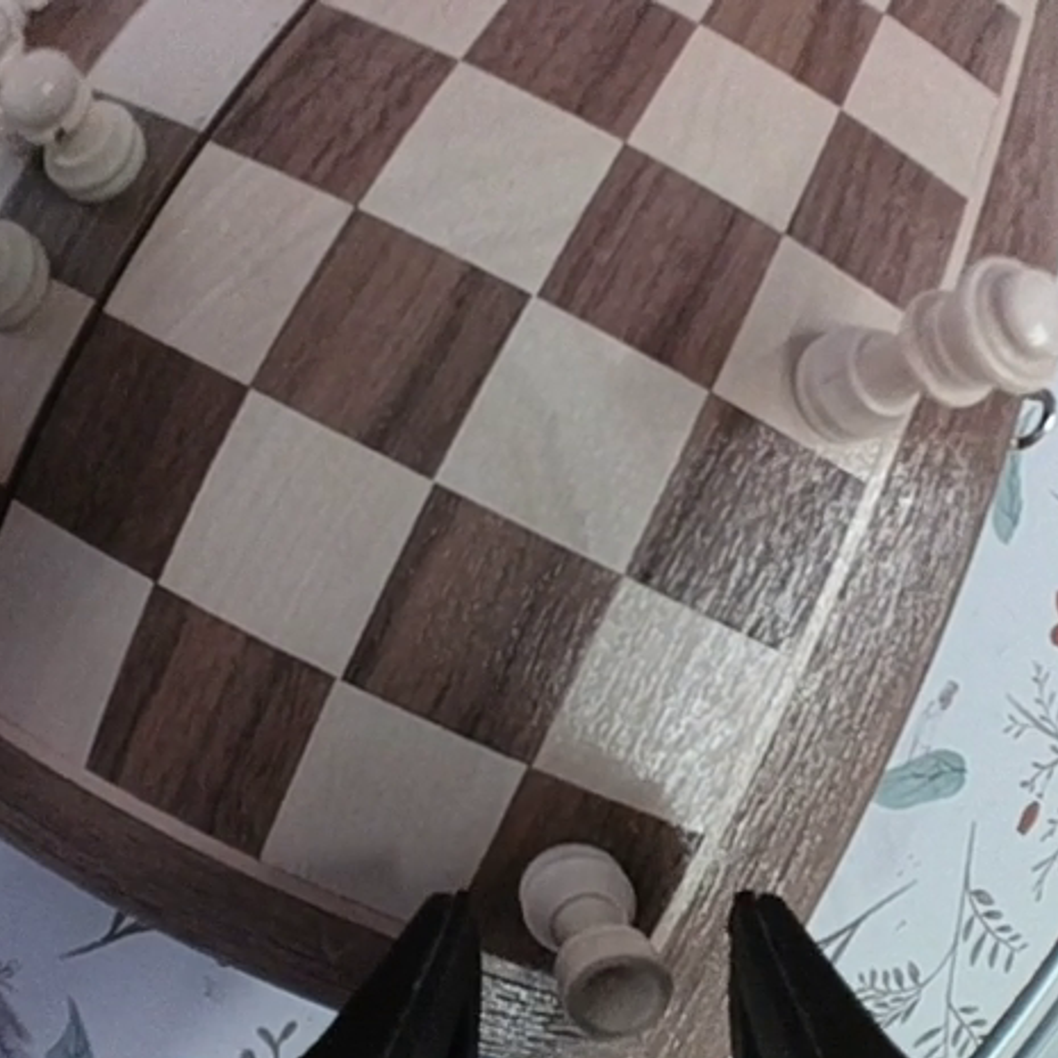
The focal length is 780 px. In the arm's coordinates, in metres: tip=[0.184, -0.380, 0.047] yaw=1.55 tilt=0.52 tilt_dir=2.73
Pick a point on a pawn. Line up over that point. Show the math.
Pawn: at (92, 137)
Going straight down, the gripper lands at: (606, 927)
Gap right in the picture: about -0.075 m
Gap up in the picture: about 0.108 m
Picture right, in the arm's axes = (cos(yaw), sin(yaw)) = (cos(1.55), sin(1.55)) = (0.021, 1.000)
Picture up, in the arm's axes = (-sin(yaw), cos(yaw)) = (-1.000, 0.021)
Move = gap right * picture right + gap up * picture up = -0.075 * (0.021, 1.000) + 0.108 * (-1.000, 0.021) = (-0.110, -0.073) m
Target = tip + move = (0.184, -0.380) + (-0.110, -0.073) = (0.074, -0.453) m
Distance to move = sqrt((-0.110)^2 + (-0.073)^2) = 0.132 m
Lined up to begin with (within 0.02 m)? 0.132 >= 0.02, so no
